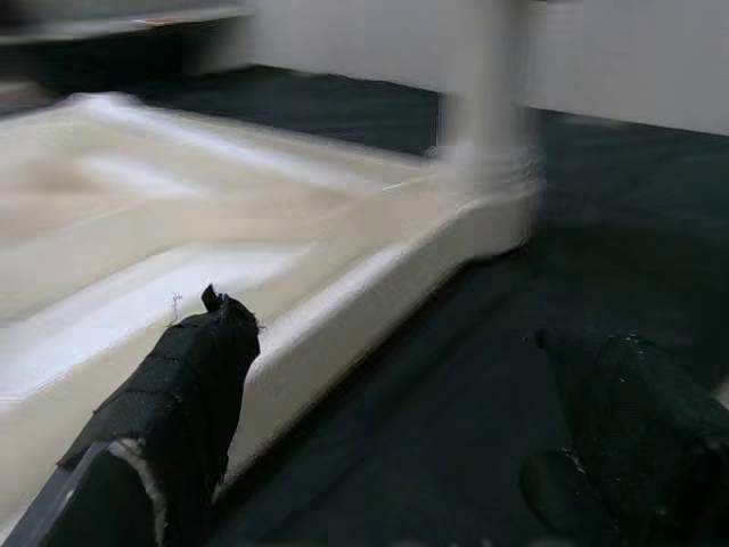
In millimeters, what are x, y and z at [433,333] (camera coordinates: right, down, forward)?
(30, 27, 221)

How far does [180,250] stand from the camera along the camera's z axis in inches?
10.47

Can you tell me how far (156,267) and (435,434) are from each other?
173mm

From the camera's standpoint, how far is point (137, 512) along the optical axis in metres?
0.058

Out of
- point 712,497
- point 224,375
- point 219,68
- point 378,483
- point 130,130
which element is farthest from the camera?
point 219,68

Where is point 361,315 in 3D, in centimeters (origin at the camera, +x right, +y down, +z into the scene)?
(-0.4, 1.7, 20.1)

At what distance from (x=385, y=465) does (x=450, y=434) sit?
2.7cm

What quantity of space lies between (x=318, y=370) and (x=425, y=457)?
5.3cm

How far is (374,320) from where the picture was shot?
21.0 centimetres

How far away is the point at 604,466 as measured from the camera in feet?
0.257

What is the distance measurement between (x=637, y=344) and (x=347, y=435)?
0.123 meters

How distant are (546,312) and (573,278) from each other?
0.037 meters

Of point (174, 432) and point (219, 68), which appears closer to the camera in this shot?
point (174, 432)

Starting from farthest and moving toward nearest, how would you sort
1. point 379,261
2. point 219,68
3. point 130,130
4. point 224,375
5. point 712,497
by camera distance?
point 219,68
point 130,130
point 379,261
point 224,375
point 712,497

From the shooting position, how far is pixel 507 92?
0.234 meters

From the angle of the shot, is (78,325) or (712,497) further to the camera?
(78,325)

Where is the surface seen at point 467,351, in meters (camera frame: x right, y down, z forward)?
(0.043, 0.034, 0.208)

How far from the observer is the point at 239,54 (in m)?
0.852

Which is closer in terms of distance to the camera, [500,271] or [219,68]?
[500,271]

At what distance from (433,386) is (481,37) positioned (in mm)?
165

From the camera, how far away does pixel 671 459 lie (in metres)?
0.063

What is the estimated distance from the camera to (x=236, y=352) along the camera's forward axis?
0.302ft

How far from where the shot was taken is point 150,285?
0.785 ft
